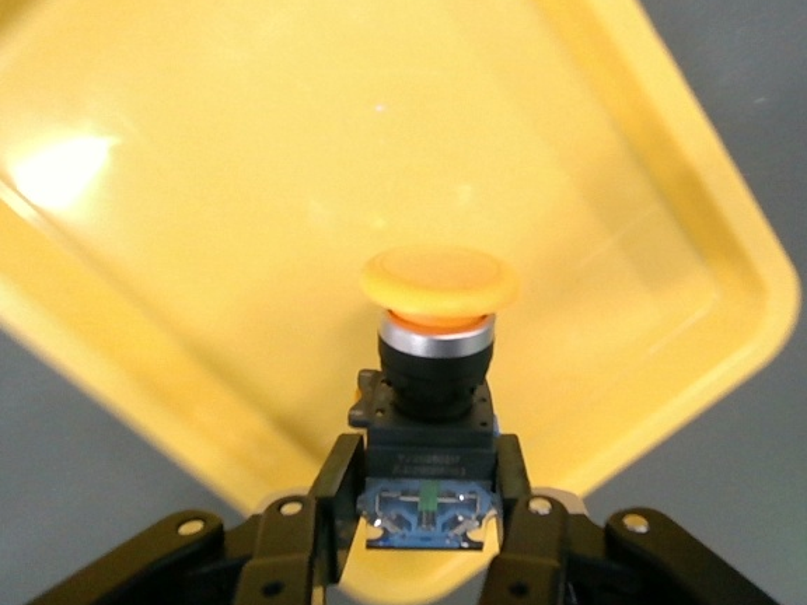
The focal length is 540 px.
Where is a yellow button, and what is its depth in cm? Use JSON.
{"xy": [435, 286], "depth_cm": 12.8}
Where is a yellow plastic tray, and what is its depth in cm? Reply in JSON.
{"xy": [234, 121], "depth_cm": 22.4}
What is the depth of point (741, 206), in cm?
23.5
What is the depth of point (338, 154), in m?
0.233
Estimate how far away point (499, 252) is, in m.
0.256
